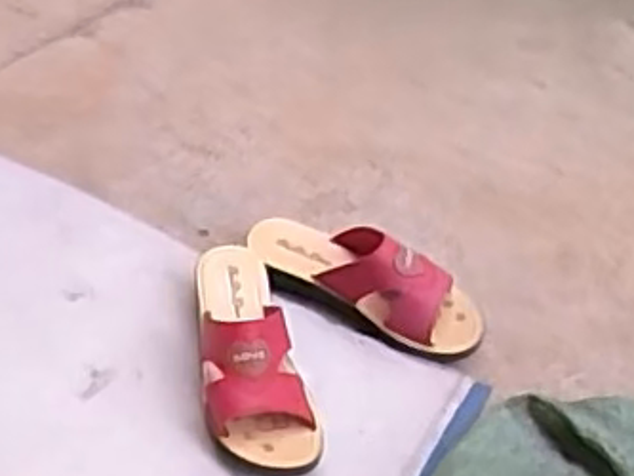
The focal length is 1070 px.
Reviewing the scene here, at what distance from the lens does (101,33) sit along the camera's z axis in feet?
4.222

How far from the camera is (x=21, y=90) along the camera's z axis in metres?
1.204

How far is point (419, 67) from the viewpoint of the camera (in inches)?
50.66

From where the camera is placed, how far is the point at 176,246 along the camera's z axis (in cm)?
102.8

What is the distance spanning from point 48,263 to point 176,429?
0.693 ft

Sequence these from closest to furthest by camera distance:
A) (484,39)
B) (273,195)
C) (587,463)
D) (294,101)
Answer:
(587,463)
(273,195)
(294,101)
(484,39)

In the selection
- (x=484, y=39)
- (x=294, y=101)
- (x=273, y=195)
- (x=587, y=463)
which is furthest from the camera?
(x=484, y=39)

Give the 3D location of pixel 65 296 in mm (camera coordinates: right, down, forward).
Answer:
(-232, 54, 978)

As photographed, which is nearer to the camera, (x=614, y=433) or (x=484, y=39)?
(x=614, y=433)

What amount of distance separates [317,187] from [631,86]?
0.427 m

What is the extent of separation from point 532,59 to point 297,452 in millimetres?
655

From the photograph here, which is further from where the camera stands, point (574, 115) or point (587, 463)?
point (574, 115)

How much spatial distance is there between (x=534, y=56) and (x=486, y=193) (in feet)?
0.882

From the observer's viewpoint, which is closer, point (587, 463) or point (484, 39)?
point (587, 463)

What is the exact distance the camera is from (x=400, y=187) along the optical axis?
3.742 feet

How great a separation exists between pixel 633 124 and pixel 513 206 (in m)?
0.210

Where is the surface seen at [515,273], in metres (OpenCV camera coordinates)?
(0.192, 0.034, 1.069)

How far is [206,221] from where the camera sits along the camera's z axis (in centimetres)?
106.7

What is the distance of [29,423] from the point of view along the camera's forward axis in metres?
0.910

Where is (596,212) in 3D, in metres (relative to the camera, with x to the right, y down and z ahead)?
(0.289, -0.028, 1.136)

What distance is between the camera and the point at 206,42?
50.04 inches

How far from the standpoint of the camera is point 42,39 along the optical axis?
1269mm

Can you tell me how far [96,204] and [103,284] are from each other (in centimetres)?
10.9
